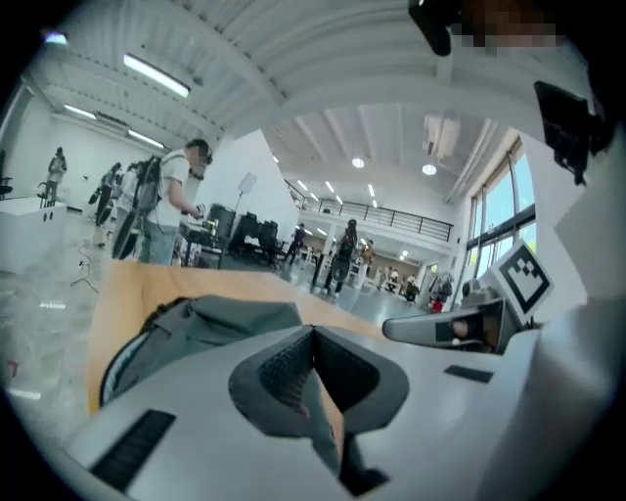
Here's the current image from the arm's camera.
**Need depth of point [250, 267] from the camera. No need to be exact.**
3.2 meters

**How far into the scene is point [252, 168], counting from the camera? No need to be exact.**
3.6 meters

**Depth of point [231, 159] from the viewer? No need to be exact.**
2.8 meters

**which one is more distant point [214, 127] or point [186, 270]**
point [214, 127]

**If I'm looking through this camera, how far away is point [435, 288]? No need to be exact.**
4.1 meters

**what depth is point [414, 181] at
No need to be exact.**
5.2 meters

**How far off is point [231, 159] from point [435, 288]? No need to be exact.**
7.1 meters

